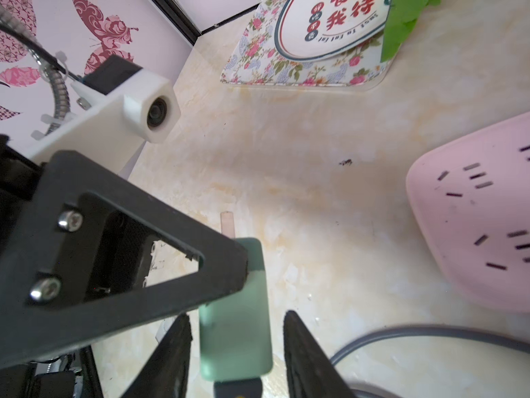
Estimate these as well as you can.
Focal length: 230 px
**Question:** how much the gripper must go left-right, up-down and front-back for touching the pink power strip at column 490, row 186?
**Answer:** Right 14.8cm, up 3.3cm, forward 6.1cm

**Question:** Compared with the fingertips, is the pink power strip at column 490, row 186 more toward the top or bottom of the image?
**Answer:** Top

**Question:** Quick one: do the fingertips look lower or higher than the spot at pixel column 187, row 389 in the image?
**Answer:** Higher

